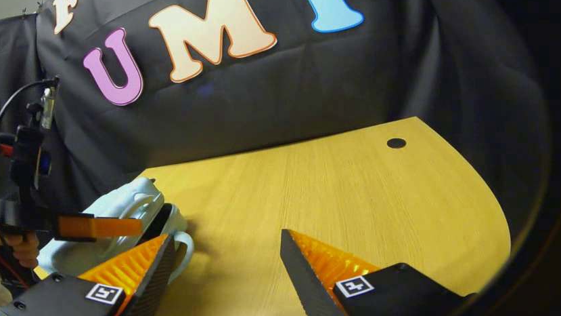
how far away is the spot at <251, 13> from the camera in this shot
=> 521 millimetres
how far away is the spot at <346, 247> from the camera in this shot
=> 338 millimetres
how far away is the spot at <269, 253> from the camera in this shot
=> 364 millimetres
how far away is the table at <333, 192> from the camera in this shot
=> 480 millimetres
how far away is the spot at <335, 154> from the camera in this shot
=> 619 millimetres
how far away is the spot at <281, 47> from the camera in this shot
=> 575 millimetres
